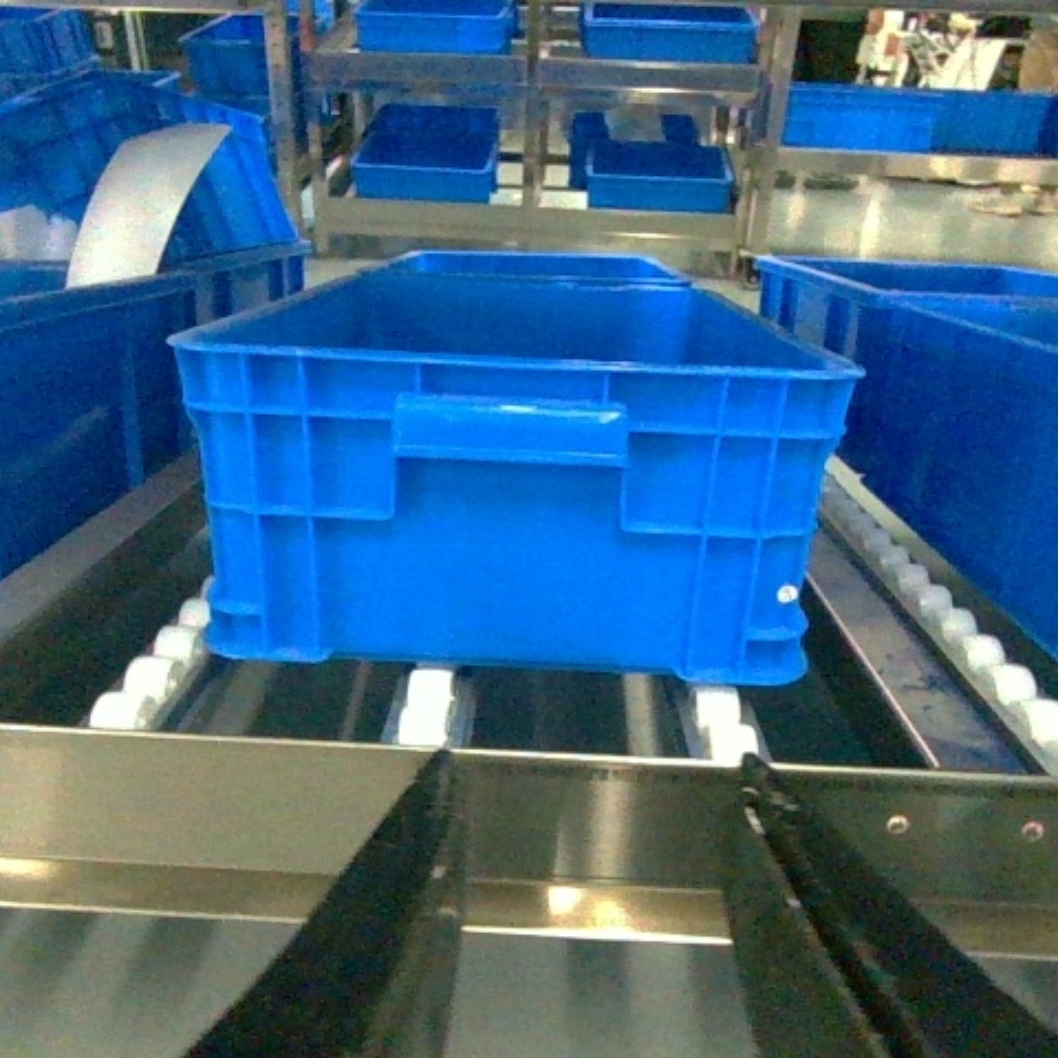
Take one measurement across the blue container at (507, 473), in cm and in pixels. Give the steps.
Physical span ≈ 28.8 cm
Edges: (204, 458), (818, 489)
Apparent span = √((818 − 204)² + (489 − 458)²) = 615 px
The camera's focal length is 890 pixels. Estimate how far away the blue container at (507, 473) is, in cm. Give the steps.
Depth = focal length × physical span / apparent span = 890 × 28.8 / 615 = 41.7 cm
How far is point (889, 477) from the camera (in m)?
0.747
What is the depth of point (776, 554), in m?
0.426
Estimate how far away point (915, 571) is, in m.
0.629
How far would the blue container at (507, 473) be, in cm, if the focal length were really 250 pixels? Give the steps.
Depth = focal length × physical span / apparent span = 250 × 28.8 / 615 = 11.7 cm
